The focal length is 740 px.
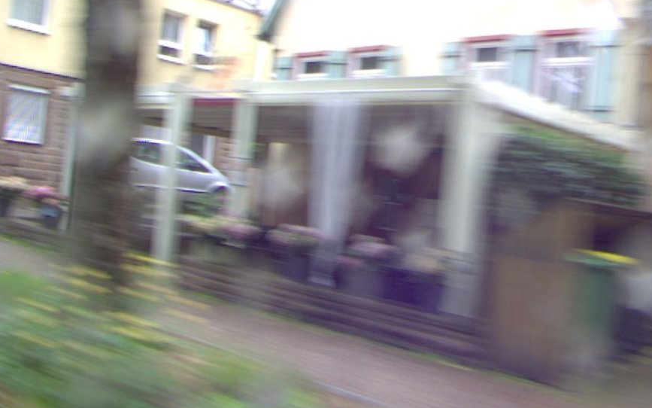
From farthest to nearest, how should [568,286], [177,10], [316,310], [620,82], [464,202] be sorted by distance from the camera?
1. [177,10]
2. [620,82]
3. [316,310]
4. [464,202]
5. [568,286]

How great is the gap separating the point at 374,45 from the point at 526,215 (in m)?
7.44

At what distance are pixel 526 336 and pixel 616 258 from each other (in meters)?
1.59

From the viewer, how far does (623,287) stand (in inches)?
272

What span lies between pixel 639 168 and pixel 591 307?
4350mm

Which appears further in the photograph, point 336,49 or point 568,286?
point 336,49

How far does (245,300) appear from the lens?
27.0 feet

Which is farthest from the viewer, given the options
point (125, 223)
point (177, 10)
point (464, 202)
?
point (177, 10)

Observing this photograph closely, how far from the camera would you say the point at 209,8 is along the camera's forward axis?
2149cm

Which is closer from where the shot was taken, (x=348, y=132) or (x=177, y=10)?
(x=348, y=132)

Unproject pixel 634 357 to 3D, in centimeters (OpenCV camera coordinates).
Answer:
(316, 153, 723)

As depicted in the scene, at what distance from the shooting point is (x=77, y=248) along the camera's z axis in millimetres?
4637

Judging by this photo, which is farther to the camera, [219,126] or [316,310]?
[219,126]

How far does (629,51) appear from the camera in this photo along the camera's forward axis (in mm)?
10133

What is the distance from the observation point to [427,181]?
1203 cm

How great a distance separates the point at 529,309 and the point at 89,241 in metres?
3.48

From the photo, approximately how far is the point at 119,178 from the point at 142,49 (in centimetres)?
77

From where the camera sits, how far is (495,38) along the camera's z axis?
38.7 feet

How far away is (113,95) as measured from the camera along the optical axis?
4653 mm

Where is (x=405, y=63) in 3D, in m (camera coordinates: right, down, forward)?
(1.43, -2.39, 13.12)

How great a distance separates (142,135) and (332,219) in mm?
3601

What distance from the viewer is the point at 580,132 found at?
27.4 ft

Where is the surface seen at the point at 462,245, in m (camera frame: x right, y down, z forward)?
(1.31, 0.38, 6.95)
